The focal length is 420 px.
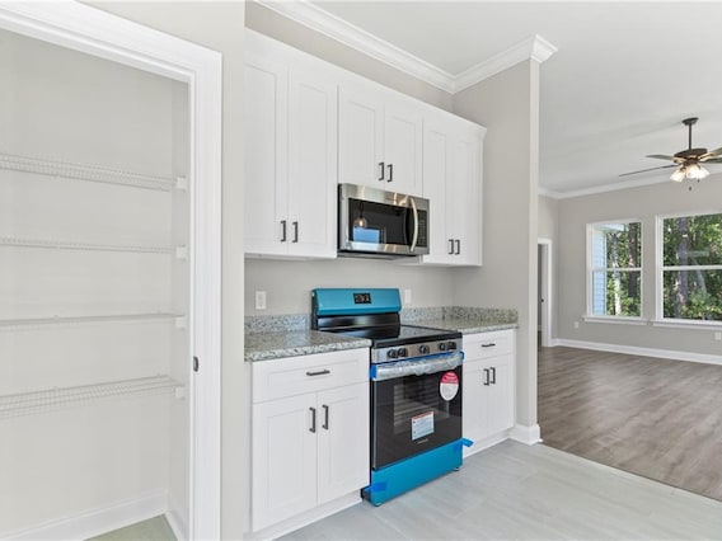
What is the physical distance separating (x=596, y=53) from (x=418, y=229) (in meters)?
2.01

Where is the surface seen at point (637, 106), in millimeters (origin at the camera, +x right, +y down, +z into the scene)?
(2762, -1649, 4326)

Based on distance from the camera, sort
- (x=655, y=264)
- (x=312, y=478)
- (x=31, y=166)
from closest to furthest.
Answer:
1. (x=31, y=166)
2. (x=312, y=478)
3. (x=655, y=264)

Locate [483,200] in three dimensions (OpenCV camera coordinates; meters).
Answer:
(1.04, -0.60, 3.62)

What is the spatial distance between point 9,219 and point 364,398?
6.21ft

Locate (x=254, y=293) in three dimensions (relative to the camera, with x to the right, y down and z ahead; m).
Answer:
(-0.66, 0.14, 2.57)

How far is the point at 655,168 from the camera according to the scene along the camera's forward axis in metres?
6.02

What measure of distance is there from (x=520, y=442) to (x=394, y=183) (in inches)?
85.5

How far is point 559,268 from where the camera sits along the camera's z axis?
8231mm

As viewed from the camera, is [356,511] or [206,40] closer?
[206,40]

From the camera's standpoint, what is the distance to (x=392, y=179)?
9.56 feet

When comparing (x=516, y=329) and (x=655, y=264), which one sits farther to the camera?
(x=655, y=264)

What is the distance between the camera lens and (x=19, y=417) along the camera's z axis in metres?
1.83

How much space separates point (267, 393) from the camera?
1.94 metres

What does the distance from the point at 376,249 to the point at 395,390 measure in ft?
2.94

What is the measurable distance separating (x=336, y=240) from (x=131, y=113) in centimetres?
130

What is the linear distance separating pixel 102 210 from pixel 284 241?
0.93 m

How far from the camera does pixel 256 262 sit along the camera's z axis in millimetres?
2585

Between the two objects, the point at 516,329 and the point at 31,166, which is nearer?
the point at 31,166

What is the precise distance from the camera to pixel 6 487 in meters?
1.81

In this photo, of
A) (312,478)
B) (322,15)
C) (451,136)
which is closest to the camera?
(312,478)

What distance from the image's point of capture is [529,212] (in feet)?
10.8

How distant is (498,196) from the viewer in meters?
3.51
